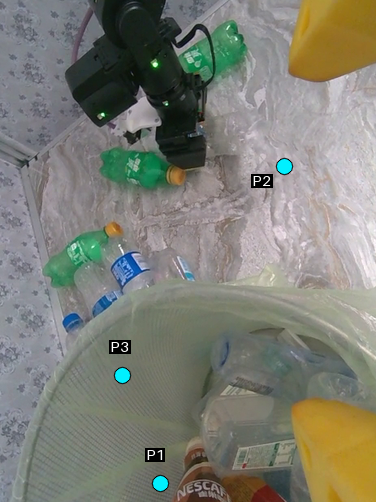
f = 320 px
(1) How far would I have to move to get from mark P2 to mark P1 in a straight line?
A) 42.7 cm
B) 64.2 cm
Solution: A) 42.7 cm
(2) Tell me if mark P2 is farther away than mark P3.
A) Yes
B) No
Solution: A) Yes
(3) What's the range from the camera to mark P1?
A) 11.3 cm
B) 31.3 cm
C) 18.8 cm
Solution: B) 31.3 cm
